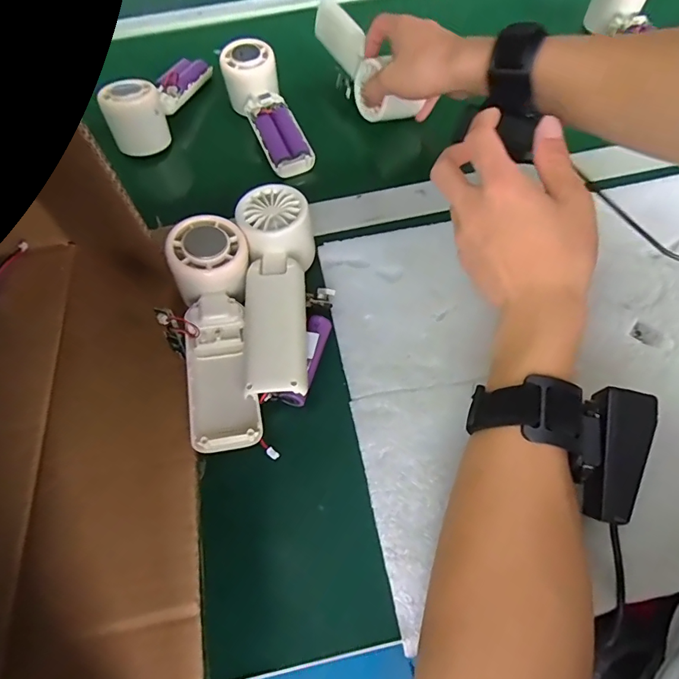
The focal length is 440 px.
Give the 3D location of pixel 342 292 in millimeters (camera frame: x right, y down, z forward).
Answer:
(2, -36, 340)

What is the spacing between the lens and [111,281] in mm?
365

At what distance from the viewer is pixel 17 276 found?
366 mm

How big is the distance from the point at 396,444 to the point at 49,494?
22.4 cm

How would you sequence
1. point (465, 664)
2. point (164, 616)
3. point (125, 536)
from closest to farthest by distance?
point (465, 664) < point (164, 616) < point (125, 536)

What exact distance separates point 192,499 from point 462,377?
18.9 cm

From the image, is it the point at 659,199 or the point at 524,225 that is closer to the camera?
the point at 524,225

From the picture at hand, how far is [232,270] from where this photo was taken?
314 millimetres

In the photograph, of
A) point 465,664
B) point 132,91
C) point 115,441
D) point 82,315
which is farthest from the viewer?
point 132,91

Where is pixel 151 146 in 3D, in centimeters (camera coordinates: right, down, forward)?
(-19.6, -20.1, 46.1)

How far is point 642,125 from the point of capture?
28.7 cm

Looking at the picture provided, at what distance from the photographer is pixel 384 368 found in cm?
30.4

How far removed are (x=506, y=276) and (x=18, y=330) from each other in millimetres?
362

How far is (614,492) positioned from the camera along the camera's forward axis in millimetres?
225

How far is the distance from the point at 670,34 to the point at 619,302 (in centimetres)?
16.5

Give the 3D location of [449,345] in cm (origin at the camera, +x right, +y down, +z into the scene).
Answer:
(7.7, 0.4, 31.0)

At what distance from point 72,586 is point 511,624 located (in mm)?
232

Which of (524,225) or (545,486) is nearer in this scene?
(545,486)

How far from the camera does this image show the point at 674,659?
333 mm

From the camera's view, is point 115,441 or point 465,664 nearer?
point 465,664

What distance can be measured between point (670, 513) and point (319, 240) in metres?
0.299

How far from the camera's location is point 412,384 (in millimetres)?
296

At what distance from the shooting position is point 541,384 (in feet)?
0.731
